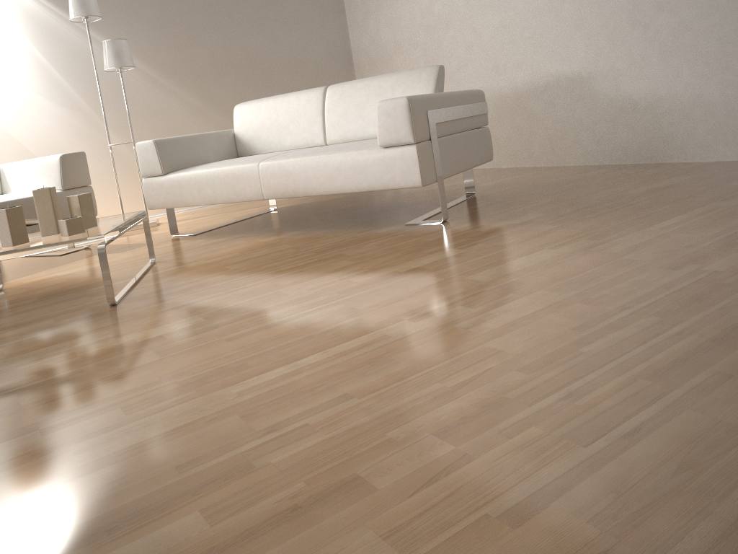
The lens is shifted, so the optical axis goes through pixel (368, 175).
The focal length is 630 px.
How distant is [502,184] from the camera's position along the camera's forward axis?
150 inches

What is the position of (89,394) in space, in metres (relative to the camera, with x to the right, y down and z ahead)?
(-0.62, 0.48, 1.39)

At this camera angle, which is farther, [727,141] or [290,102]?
[290,102]

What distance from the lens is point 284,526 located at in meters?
0.82

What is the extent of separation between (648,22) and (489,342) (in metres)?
2.88

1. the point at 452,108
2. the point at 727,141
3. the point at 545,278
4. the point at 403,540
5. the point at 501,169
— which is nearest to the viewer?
the point at 403,540

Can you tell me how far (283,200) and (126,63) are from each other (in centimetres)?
146

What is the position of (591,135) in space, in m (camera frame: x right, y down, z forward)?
(1.42, -0.25, 4.02)

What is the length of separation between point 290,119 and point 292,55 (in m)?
2.13

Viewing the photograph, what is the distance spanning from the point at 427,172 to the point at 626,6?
1.84 meters

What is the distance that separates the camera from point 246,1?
5.50m

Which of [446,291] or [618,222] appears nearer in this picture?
[446,291]

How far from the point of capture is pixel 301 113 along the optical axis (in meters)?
3.72

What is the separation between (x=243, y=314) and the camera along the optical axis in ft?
6.03

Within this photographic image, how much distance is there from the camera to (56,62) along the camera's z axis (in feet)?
15.3

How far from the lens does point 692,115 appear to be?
3.46m

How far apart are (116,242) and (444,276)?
2621 millimetres

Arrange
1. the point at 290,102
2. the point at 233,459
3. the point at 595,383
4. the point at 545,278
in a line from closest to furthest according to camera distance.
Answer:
the point at 233,459 < the point at 595,383 < the point at 545,278 < the point at 290,102

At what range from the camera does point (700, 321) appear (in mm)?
1277

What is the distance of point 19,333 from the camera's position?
6.62 feet

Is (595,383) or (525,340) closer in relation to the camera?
(595,383)

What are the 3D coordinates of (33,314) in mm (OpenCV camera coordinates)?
(-1202, 495, 2262)

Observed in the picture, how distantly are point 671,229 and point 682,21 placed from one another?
182 cm
